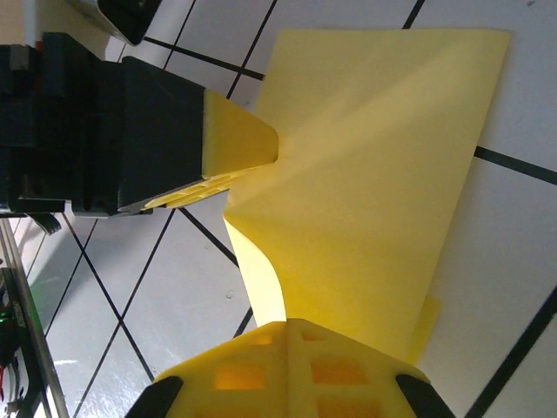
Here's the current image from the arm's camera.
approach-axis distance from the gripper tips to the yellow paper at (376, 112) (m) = 0.09
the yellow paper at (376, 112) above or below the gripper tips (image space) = above
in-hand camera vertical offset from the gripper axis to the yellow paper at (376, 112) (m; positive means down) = -0.04
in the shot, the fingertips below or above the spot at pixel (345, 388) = above
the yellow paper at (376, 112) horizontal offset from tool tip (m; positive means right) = 0.04
